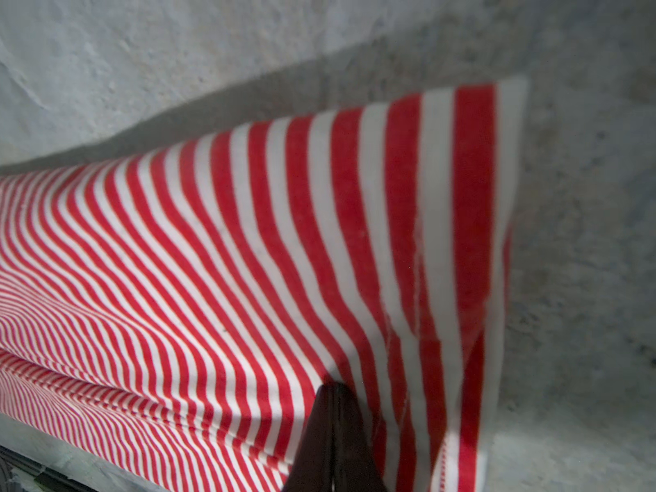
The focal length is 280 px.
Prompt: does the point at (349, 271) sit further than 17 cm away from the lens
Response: Nope

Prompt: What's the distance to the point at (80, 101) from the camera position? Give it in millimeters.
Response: ~85 mm

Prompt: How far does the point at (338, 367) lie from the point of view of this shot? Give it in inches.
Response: ~3 in

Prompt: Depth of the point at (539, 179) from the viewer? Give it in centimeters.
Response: ~5 cm

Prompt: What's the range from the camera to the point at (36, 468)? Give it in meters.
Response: ~0.40 m

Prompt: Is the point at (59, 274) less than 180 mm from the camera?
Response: Yep

